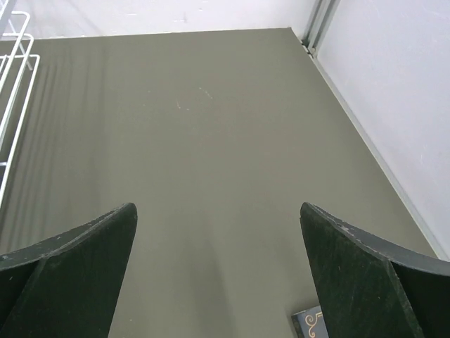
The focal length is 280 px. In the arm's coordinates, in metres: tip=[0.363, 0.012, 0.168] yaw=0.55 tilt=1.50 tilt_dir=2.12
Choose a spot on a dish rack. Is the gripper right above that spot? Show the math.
Dish rack: pixel (17, 63)
Where the gripper would land: (208, 280)
Gap right in the picture ≈ -0.295 m
Gap up in the picture ≈ 0.297 m
Picture right, in the arm's axes = (cos(yaw), sin(yaw)) = (cos(0.55), sin(0.55)) = (0.853, 0.523)
Picture up, in the arm's axes = (-sin(yaw), cos(yaw)) = (-0.523, 0.853)
Move = gap right × picture right + gap up × picture up = -0.295 × (0.853, 0.523) + 0.297 × (-0.523, 0.853) = (-0.407, 0.099) m
New position = tip + move = (0.363, 0.012) + (-0.407, 0.099) = (-0.044, 0.111) m
Distance to move = √((-0.407)² + 0.099²) = 0.419 m
Lined up (within 0.02 m)? 0.419 ≥ 0.02, so no
